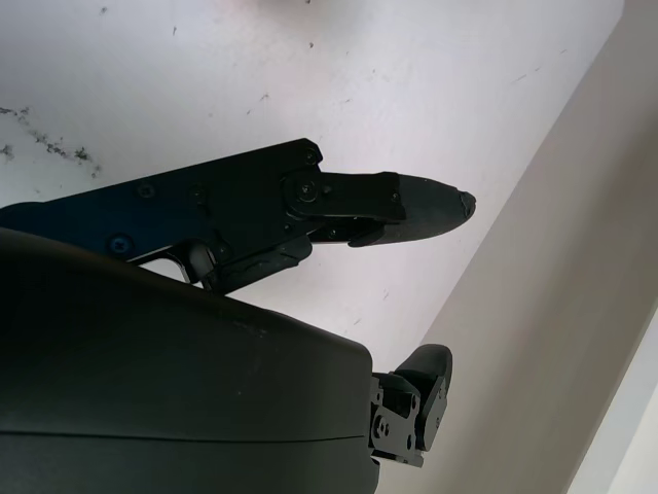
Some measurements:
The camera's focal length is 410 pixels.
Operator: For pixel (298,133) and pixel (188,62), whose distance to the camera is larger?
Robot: I'd go with pixel (298,133).
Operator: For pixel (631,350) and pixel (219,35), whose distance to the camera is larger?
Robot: I'd go with pixel (631,350).
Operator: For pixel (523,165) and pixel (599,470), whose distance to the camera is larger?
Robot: I'd go with pixel (523,165).
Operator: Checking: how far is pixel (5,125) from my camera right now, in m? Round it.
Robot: Roughly 0.16 meters from the viewpoint.
